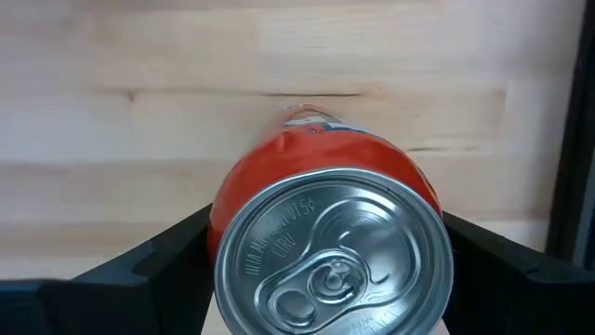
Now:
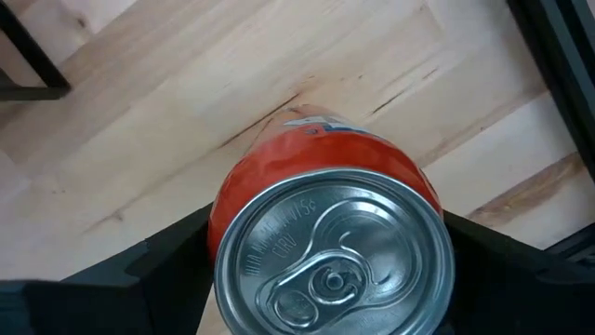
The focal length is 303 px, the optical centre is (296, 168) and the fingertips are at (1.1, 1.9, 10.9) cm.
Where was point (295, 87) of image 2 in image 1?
[357, 88]
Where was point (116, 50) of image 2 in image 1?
out of view
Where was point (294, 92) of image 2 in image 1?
[355, 91]
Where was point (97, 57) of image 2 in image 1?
out of view
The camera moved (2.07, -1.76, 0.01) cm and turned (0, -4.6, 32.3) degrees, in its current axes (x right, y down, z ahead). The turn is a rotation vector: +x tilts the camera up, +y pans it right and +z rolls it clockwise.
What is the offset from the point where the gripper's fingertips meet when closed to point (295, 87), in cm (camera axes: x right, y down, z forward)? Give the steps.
In image 1: (357, 88)
Lens distortion: small
Corrected for the turn = (357, 88) rotated by (0, 4.6, -32.3) degrees = (328, 60)
Shift in x = 328 - 295 = 33 px
Pixels from centre = 328 - 296 = 32 px
Depth = (focal length · move right - pixels from centre · move ahead) / shift = (303 · 2.07 - 32 · 0.01) / 33 = (627.21 - 0.32) / 33 = 626.89 / 33 = 19.0 cm
Right of the camera = (x - centre x) · depth / focal length = (295 - 296) · 19.0 / 303 = -0.1 cm
Down from the camera = (y - centre y) · depth / focal length = (87 - 168) · 19.0 / 303 = -5.1 cm
Offset = (right, down, depth) - fingertips = (-0.1, -5.1, 19.0) - (1.1, 1.9, 10.9) = (-1.2, -7.0, 8.1) cm
Between the fingers? no
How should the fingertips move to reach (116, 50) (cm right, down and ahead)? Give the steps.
In image 1: out of view, so can't triangulate
Depth by eye ≈ 17.6 cm
Right of the camera ≈ -10.6 cm
Down from the camera ≈ -6.9 cm
Offset = (right, down, depth) - fingertips = (-10.6, -6.9, 17.6) - (1.1, 1.9, 10.9) = (-11.7, -8.8, 6.7) cm
Between the fingers? no
